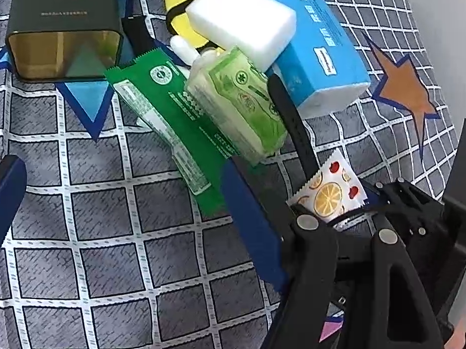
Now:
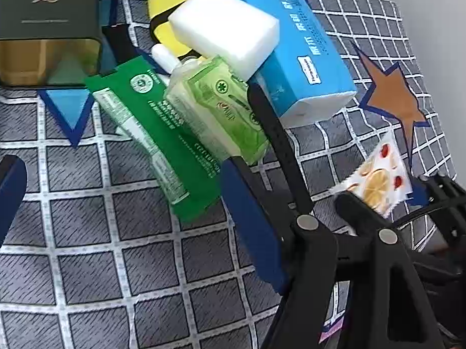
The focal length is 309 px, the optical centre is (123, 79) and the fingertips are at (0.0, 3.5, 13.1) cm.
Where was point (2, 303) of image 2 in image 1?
[24, 298]
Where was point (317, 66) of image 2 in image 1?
[332, 57]
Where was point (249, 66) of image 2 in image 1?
[266, 57]
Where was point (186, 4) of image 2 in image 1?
out of view
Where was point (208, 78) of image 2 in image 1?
[228, 69]
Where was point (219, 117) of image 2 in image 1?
[240, 108]
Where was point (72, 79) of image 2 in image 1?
[91, 71]
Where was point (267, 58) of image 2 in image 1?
[284, 49]
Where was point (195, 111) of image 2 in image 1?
[216, 102]
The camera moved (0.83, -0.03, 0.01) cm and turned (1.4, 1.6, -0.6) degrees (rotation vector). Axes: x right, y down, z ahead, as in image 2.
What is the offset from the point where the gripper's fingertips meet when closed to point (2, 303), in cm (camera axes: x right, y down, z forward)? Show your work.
Same point in image 1: (24, 298)
Lens distortion: too large to triangulate
Depth by eye ≈ 14.1 cm
Right of the camera ≈ -7.4 cm
Down from the camera ≈ 13.7 cm
From the fingertips = (right, down, depth) - fingertips = (-7.4, 13.7, 14.1) - (0.0, 3.5, 13.1) = (-7.4, 10.2, 1.0) cm
Between the fingers? no
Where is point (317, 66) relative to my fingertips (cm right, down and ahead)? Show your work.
Same point in image 1: (332, 57)
Lens distortion: too large to triangulate
Depth by eye ≈ 22.3 cm
Right of the camera ≈ 16.3 cm
Down from the camera ≈ -1.1 cm
From the fingertips = (right, down, depth) - fingertips = (16.3, -1.1, 22.3) - (0.0, 3.5, 13.1) = (16.3, -4.6, 9.2) cm
Between the fingers? no
